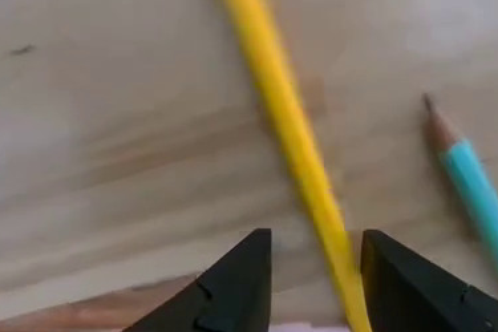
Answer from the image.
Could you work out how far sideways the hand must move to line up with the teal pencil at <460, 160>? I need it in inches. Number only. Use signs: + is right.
+1.2
